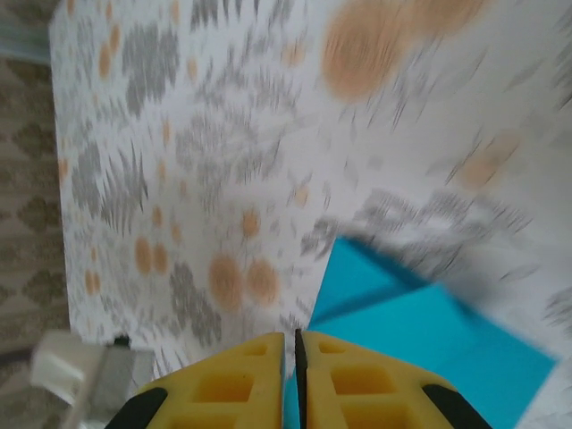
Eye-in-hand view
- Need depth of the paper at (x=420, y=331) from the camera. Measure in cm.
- ~13.1 cm
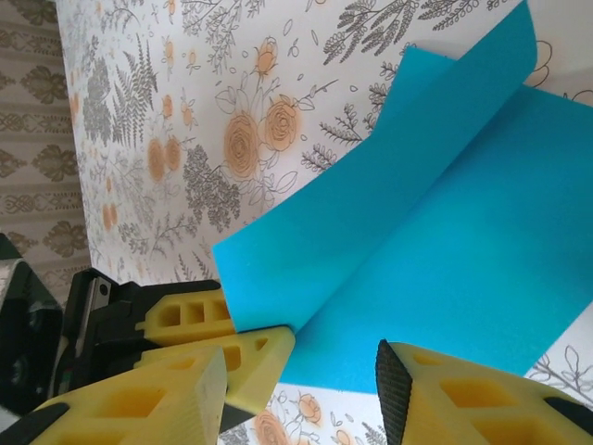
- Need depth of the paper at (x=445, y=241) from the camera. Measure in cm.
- ~13.1 cm
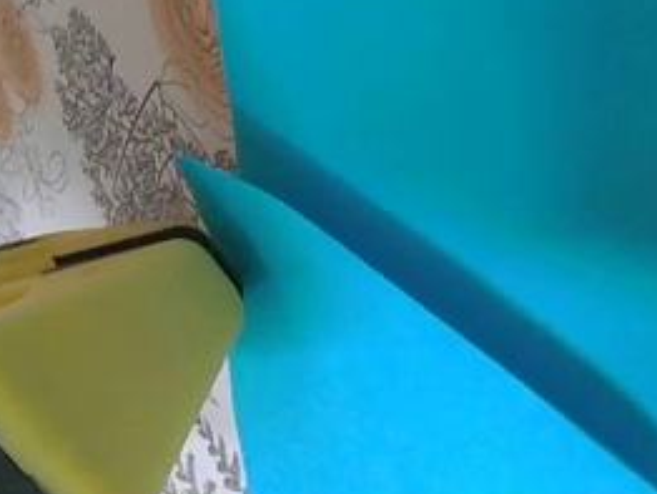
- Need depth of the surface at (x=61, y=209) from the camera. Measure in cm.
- ~26.3 cm
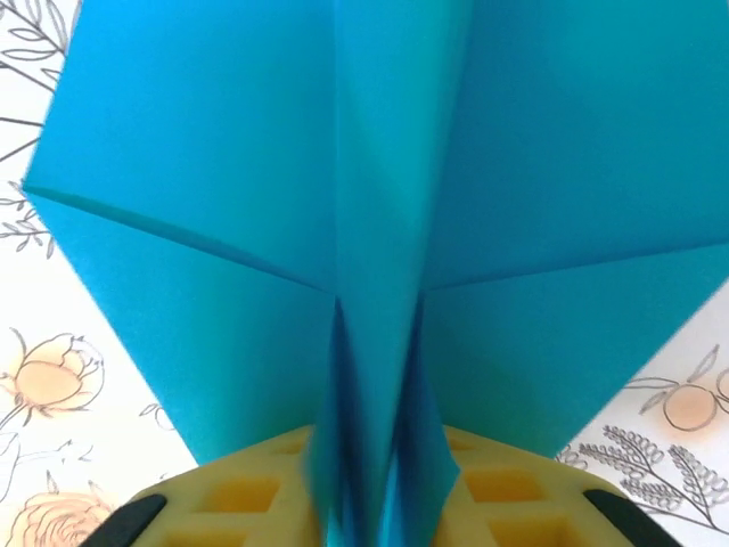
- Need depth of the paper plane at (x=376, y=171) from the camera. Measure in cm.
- ~8.6 cm
